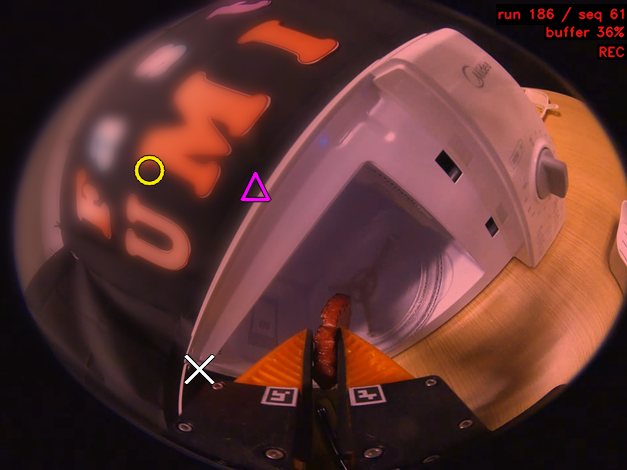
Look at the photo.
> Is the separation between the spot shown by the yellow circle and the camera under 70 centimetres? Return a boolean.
true
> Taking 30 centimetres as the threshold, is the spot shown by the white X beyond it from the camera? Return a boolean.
false
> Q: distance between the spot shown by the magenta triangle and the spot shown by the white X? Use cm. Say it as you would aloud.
forty-nine centimetres
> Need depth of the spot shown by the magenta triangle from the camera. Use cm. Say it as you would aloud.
fifty-four centimetres
